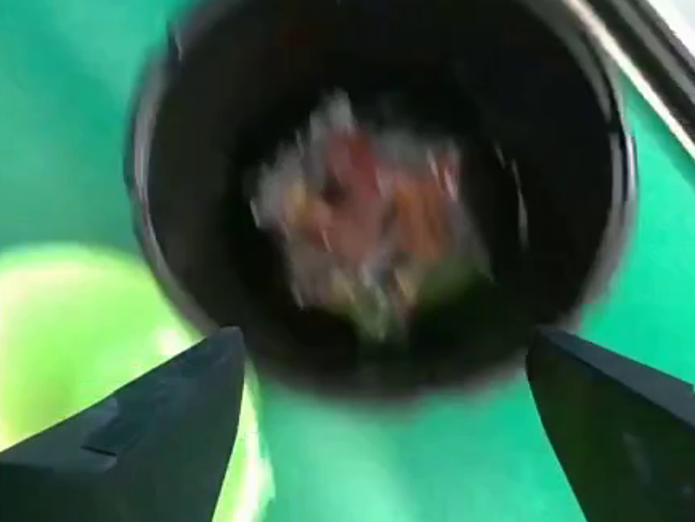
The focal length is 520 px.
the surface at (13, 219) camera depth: 31.5 cm.
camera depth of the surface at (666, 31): 31.6 cm.
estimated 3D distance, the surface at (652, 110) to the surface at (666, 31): 4.7 cm.
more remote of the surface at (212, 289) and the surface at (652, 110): The surface at (652, 110).
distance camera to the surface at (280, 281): 28.2 cm.
